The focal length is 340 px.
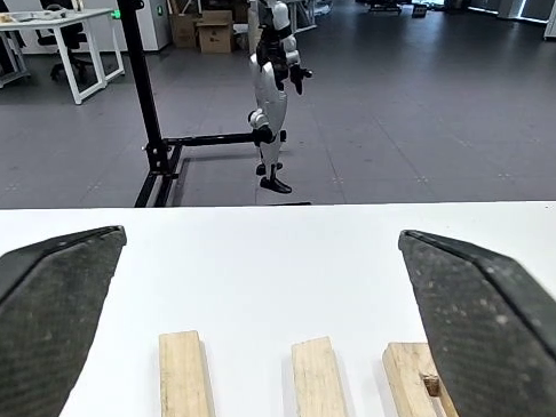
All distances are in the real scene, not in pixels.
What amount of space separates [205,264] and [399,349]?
0.774ft

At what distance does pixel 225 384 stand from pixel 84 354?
253 mm

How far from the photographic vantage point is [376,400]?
0.285 m

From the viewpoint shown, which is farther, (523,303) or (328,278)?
(328,278)

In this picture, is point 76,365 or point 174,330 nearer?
point 76,365

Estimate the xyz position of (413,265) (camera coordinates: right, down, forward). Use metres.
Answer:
(0.035, 0.015, 0.091)

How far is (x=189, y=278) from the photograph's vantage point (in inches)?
15.74

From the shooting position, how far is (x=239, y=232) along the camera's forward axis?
47.2cm

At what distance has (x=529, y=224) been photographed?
48.4cm

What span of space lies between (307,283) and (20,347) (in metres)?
0.351

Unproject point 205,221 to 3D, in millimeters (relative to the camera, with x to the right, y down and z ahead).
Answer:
(-104, 18, 492)

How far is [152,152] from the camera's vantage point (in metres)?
1.723

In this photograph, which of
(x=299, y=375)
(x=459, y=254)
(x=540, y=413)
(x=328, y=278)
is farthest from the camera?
(x=328, y=278)

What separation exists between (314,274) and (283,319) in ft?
0.242

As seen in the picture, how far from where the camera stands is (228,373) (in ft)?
1.002

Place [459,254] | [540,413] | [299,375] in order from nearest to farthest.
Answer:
[540,413]
[459,254]
[299,375]

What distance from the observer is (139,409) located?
0.279 metres

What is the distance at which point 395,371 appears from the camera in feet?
0.939

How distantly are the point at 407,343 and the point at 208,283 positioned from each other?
216 mm

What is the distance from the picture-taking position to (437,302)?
3.07 inches

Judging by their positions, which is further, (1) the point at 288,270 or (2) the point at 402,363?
(1) the point at 288,270

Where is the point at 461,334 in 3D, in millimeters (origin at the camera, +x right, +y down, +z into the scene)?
(36, 25, 68)

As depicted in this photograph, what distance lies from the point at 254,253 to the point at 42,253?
374mm
